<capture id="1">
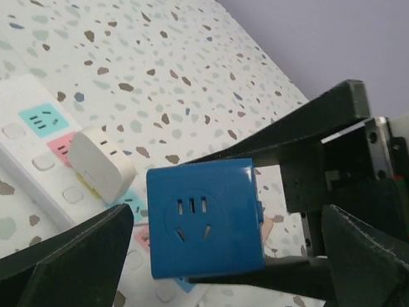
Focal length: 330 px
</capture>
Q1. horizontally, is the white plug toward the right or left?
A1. left

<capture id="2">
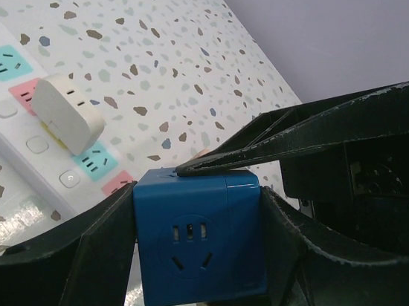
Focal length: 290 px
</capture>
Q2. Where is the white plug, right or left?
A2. left

